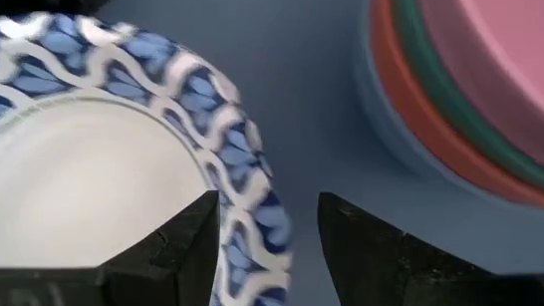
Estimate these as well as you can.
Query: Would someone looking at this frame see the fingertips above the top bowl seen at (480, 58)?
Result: No.
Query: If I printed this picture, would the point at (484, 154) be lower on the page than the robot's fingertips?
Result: No.
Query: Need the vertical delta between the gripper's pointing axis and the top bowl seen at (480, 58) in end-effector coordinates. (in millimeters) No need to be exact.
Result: 48 mm up in the wrist view.
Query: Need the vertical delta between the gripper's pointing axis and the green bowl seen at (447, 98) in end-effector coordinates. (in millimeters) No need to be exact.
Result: 35 mm up in the wrist view.
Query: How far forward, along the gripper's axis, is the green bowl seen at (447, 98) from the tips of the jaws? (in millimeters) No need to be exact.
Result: About 10 mm, forward only.
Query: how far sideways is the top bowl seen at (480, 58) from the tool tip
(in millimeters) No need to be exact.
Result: About 56 mm right, I think.
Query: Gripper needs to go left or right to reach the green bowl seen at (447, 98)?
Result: Easy: right.
